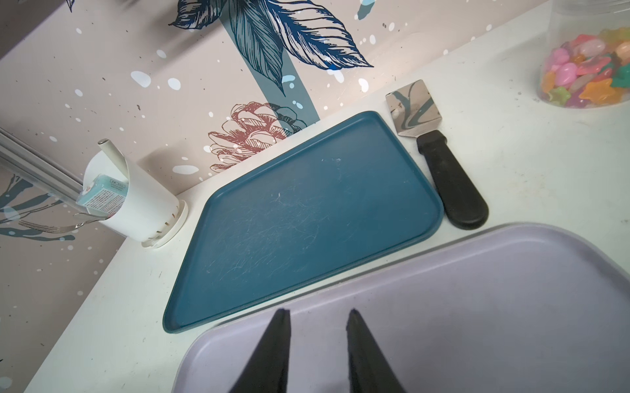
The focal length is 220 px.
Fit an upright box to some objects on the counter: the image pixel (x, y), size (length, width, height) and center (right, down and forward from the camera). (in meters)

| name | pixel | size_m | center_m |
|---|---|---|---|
| black handled spatula | [414, 112] | [0.279, 0.062, 0.021] | [0.148, -0.077, 0.294] |

